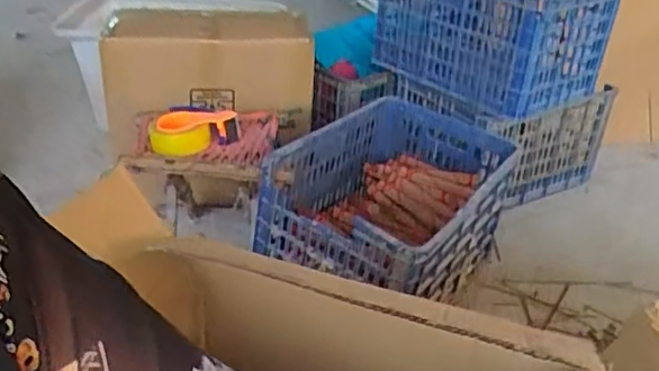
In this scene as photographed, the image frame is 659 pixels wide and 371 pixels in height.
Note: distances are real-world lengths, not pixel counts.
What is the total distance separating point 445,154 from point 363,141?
181 mm

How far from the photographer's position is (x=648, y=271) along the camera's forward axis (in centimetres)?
156.5

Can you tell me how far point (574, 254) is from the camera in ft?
5.18

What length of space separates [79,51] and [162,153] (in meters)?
0.64

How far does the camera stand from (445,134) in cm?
136.4

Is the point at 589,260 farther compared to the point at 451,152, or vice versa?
the point at 589,260

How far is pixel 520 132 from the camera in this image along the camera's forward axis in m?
1.44

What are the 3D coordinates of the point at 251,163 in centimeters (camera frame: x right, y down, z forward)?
(-14.5, -4.1, 122.8)

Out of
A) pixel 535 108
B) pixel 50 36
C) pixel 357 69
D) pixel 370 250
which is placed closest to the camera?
pixel 370 250

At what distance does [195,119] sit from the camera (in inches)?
52.28

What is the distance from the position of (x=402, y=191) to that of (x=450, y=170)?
0.11 m

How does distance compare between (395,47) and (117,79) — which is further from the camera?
(395,47)

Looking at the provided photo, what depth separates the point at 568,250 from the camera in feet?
5.19

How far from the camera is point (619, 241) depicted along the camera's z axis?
158.4cm

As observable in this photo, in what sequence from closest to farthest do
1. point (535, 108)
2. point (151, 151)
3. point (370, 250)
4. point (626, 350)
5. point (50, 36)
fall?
point (626, 350) < point (370, 250) < point (151, 151) < point (535, 108) < point (50, 36)

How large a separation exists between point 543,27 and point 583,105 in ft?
1.02

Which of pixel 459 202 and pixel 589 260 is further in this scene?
pixel 589 260

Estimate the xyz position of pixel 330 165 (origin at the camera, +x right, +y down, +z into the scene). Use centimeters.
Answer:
(0.1, -4.1, 139.3)

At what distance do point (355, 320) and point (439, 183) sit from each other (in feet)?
2.50

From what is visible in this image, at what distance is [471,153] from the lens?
4.510 ft

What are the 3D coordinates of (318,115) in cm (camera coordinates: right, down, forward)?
(-2.8, -18.7, 176.1)

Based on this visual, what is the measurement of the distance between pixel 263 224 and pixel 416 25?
0.72 metres

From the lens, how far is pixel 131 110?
4.809 ft
